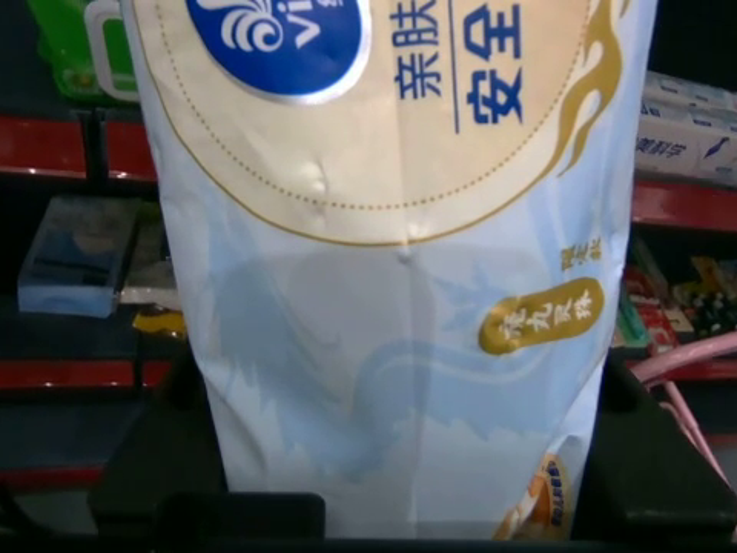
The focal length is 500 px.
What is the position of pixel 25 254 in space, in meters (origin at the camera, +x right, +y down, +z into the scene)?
(-0.487, -0.031, 0.695)

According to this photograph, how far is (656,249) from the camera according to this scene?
1.07 metres

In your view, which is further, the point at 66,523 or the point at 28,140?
the point at 66,523

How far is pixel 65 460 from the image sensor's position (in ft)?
3.12

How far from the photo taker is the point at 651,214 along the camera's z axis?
0.51 metres

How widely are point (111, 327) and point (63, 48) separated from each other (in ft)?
1.54

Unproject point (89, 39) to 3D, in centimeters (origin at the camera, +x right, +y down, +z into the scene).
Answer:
(-16.8, -14.2, 29.7)

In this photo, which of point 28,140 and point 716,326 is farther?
point 716,326

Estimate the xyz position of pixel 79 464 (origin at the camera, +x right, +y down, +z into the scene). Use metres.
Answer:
(-0.561, 0.363, 0.955)

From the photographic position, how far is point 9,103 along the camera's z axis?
33.8 cm

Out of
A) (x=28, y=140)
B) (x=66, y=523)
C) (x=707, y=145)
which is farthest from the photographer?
(x=66, y=523)

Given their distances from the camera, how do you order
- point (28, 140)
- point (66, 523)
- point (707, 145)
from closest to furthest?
point (28, 140) → point (707, 145) → point (66, 523)

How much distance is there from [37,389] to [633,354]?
0.92 metres

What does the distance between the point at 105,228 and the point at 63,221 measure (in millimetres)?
55

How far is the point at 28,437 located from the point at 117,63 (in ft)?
3.01

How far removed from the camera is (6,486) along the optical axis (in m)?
0.93

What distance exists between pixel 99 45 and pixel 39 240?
48.3cm

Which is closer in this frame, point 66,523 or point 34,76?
point 34,76

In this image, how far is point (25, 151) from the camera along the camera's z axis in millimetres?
345

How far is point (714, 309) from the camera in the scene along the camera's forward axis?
103.1cm

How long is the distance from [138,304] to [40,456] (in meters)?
0.49

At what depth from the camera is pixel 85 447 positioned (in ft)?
3.17

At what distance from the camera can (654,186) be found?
50.1 cm
